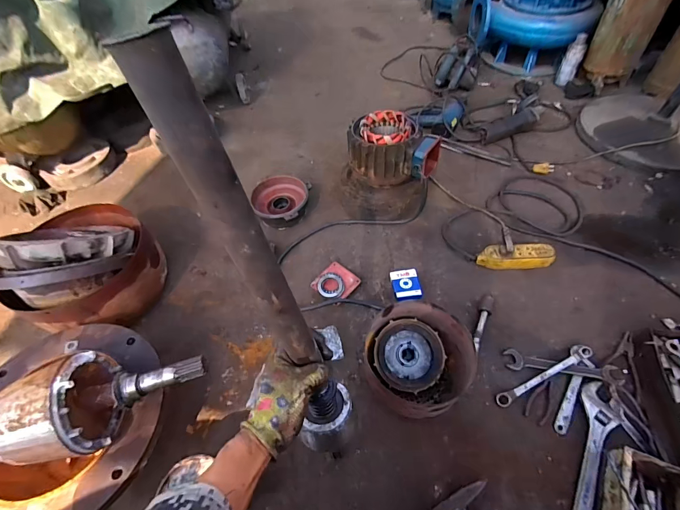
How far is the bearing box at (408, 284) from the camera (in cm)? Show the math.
Edge pixels: (403, 269), (409, 299)
Actual span across the line of sight ≈ 7.7 cm
Apparent span = √((409 - 403)² + (299 - 269)²) = 31 px
Focal length ≈ 340 px
Depth = focal length × actual span / apparent span = 340 × 7.7 / 31 = 84.5 cm
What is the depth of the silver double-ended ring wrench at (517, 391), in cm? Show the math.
Edge pixels: (495, 403), (590, 347)
Actual span across the line of sight ≈ 22.7 cm
Apparent span = √((590 - 495)² + (403 - 347)²) = 110 px
Depth = focal length × actual span / apparent span = 340 × 22.7 / 110 = 70.2 cm
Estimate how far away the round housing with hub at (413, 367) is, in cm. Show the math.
Edge pixels: (420, 300), (420, 419)
Actual span across the line of sight ≈ 24.4 cm
Apparent span = 419 - 300 = 119 px
Depth = focal length × actual span / apparent span = 340 × 24.4 / 119 = 69.7 cm
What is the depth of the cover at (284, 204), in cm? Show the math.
Edge pixels: (250, 200), (308, 200)
Actual span across the line of sight ≈ 17.5 cm
Apparent span = 308 - 250 = 58 px
Depth = focal length × actual span / apparent span = 340 × 17.5 / 58 = 102.6 cm
